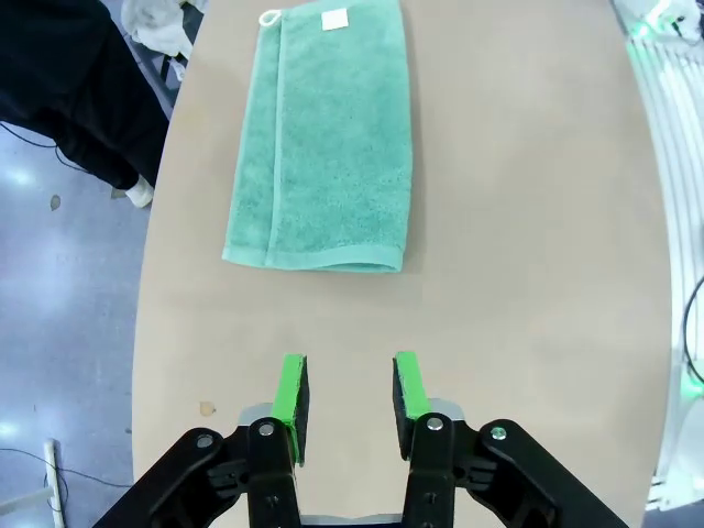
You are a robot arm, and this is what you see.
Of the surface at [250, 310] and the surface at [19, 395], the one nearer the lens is the surface at [250, 310].
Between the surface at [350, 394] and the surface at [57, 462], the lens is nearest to the surface at [350, 394].
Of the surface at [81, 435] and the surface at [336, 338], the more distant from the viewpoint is the surface at [81, 435].
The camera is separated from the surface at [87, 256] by one hundred forty-five centimetres.
